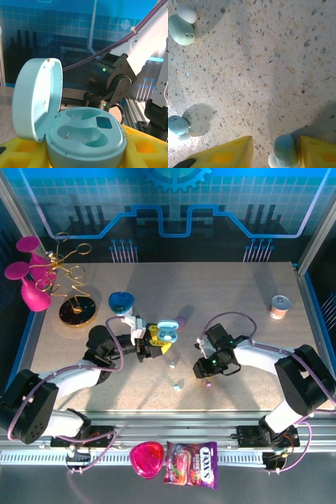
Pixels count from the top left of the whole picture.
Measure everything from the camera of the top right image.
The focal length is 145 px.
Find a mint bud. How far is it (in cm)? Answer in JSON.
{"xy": [284, 152], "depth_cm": 9.0}
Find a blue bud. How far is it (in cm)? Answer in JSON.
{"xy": [176, 125], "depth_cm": 12.7}
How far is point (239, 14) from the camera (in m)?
0.09
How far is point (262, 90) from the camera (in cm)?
9.8
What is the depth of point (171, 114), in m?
0.15
